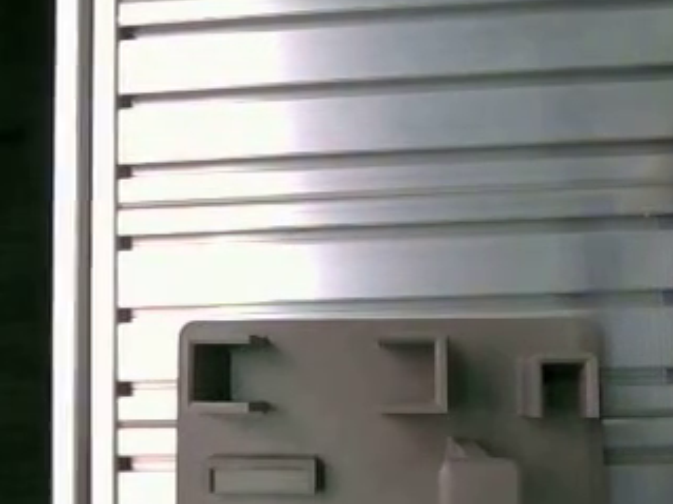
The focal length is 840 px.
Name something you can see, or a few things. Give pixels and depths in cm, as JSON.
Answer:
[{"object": "grey tray", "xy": [391, 471], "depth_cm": 41.8}]

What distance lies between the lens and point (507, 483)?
0.935ft

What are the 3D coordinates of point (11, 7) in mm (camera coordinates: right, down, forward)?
(-554, -416, 1459)

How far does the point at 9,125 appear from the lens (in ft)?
4.687

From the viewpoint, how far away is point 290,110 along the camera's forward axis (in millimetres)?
468

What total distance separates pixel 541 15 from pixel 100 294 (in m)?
0.285

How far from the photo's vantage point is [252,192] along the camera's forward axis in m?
0.464

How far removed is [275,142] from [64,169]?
0.123 meters

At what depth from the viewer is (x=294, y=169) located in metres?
0.462

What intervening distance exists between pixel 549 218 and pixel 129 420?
25.0 centimetres

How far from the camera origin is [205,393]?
427 mm

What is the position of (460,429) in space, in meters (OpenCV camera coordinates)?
(0.063, 0.090, 0.420)

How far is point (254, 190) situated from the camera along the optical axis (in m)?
0.464

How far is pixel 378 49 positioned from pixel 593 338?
0.633 feet

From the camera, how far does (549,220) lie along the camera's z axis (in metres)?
0.436
